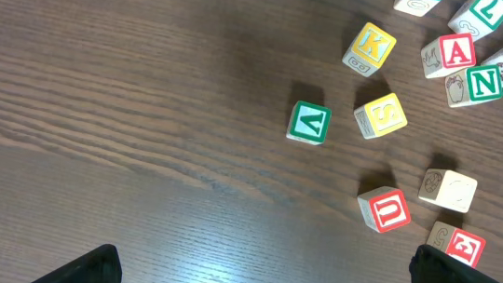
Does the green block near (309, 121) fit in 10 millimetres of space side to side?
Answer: No.
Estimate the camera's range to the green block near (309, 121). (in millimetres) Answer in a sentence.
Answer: The camera is separated from the green block near (309, 121) by 257 millimetres.
